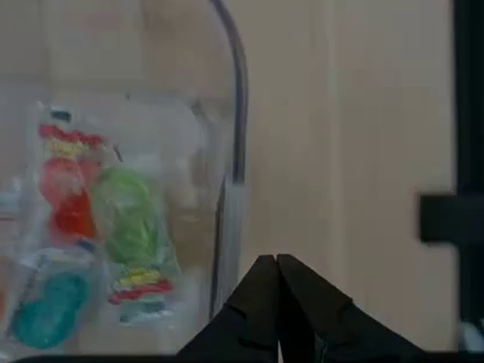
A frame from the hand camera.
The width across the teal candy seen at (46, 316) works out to 2.3 centimeters.
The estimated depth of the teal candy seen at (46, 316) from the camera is 19.4 centimeters.
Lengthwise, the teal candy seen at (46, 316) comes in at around 4.6 centimeters.
